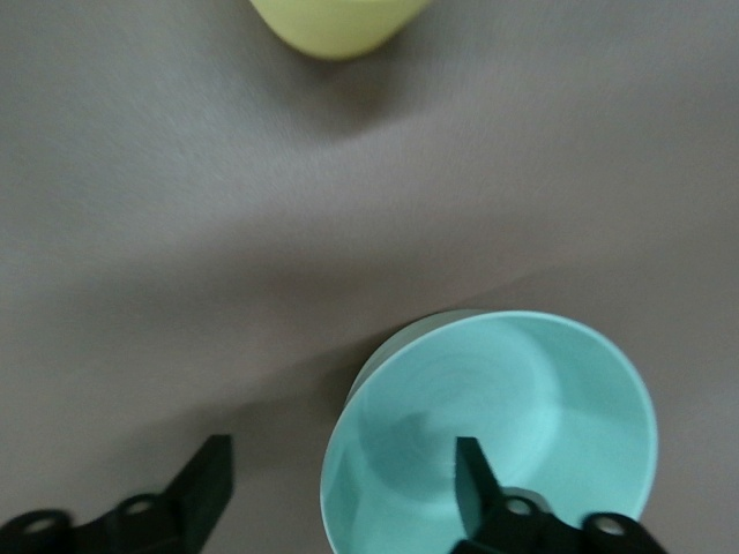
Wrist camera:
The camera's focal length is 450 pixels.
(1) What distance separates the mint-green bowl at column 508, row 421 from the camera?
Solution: Looking through the camera, the mint-green bowl at column 508, row 421 is about 19.9 cm away.
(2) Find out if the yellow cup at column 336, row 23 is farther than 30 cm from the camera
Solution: no
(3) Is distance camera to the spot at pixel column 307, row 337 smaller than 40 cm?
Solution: yes
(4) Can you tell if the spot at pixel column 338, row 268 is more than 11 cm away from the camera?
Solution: yes
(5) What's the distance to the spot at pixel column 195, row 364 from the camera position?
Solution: The camera sees the spot at pixel column 195, row 364 at a depth of 17.5 cm.
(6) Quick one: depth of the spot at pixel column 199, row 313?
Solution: The distance between the lens and the spot at pixel column 199, row 313 is 17.1 cm.
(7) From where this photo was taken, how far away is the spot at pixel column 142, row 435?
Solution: The spot at pixel column 142, row 435 lies at roughly 17.8 cm from the camera.
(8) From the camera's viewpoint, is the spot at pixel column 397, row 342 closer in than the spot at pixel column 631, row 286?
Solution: yes
